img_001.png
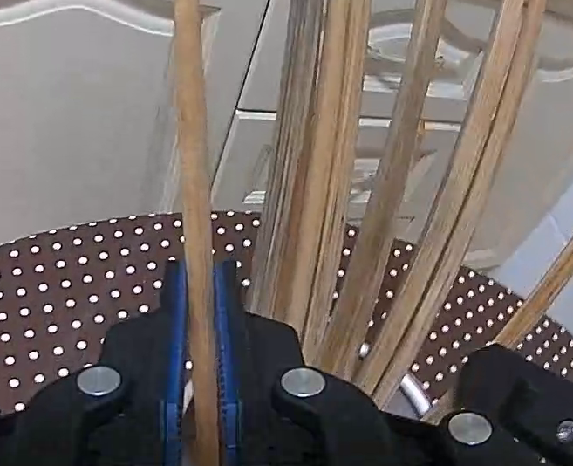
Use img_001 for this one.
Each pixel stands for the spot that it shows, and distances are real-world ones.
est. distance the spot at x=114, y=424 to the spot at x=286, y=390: 0.026 meters
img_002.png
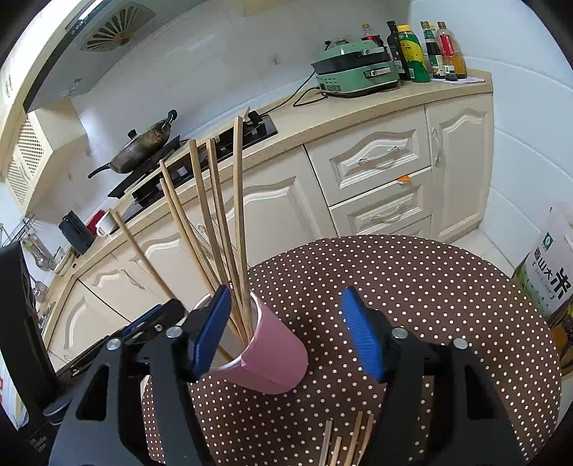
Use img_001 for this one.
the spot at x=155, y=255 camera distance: 0.281 meters
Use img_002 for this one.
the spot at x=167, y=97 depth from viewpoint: 0.808 meters
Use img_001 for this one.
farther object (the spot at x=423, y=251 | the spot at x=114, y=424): the spot at x=423, y=251
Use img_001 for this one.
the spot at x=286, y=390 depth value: 0.080 meters
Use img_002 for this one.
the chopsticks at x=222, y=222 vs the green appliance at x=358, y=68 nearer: the chopsticks
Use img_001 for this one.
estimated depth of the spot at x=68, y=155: 0.623 meters
